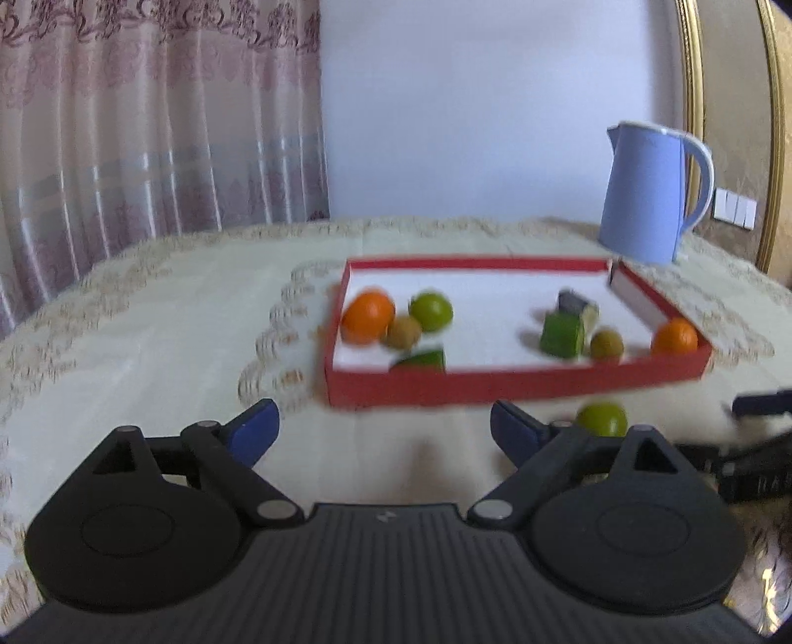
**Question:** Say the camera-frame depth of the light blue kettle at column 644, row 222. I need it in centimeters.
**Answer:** roughly 48.3 cm

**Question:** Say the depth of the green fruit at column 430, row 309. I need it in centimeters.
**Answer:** roughly 29.5 cm

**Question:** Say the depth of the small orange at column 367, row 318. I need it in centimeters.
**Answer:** roughly 27.4 cm

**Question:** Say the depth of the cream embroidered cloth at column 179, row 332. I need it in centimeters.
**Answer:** roughly 31.9 cm

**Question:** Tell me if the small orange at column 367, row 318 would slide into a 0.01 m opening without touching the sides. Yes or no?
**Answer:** no

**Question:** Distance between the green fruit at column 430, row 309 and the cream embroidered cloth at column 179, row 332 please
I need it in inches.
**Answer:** roughly 9.4 in

